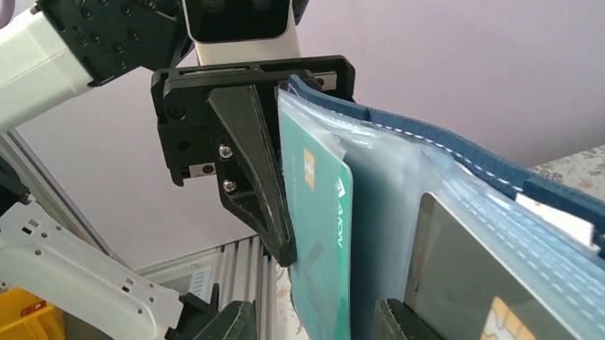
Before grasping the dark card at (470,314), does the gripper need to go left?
No.
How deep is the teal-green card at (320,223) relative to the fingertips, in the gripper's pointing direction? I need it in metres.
Roughly 0.022 m.
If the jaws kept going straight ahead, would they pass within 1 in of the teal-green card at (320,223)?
Yes.
